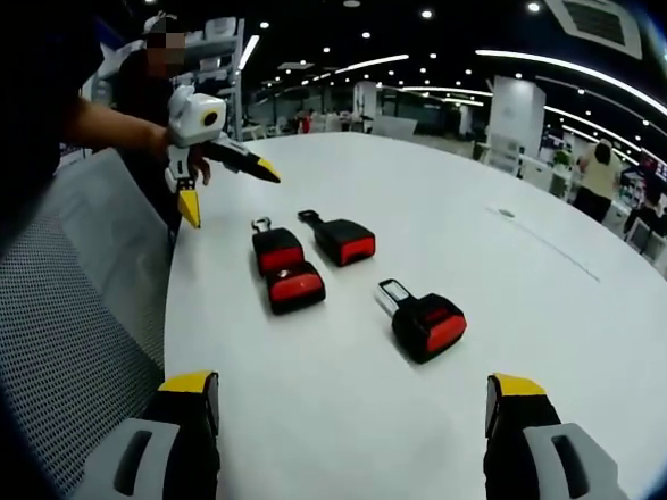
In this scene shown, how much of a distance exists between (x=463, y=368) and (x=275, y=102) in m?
6.46

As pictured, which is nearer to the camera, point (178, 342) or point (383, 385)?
point (383, 385)

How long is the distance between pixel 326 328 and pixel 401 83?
6877 mm

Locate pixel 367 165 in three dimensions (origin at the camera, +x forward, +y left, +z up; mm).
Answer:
(737, -107, 272)

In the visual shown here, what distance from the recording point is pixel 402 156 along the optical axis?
2.951 ft

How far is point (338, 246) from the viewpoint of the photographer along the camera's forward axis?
0.891ft

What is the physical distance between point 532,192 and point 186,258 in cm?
101.6

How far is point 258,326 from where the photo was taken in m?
0.21

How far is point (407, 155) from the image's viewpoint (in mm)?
933

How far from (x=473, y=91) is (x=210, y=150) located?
6549 millimetres

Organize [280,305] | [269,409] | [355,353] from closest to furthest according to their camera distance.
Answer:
[269,409], [355,353], [280,305]

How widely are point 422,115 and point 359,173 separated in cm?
595.3

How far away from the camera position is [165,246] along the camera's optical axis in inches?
12.83

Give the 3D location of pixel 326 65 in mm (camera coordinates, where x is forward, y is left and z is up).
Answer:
(4949, 242, 4819)

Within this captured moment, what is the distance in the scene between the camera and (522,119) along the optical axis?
3363 mm

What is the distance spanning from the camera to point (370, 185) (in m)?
0.55

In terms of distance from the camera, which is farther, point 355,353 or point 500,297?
point 500,297

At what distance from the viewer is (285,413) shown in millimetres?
138

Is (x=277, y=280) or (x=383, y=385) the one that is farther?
(x=277, y=280)

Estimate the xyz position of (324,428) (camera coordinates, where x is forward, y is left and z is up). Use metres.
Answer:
(0.129, 0.008, -0.118)

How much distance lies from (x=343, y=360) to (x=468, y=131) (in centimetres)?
639.2

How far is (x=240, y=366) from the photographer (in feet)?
0.56

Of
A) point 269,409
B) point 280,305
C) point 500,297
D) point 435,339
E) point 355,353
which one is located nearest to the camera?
point 269,409
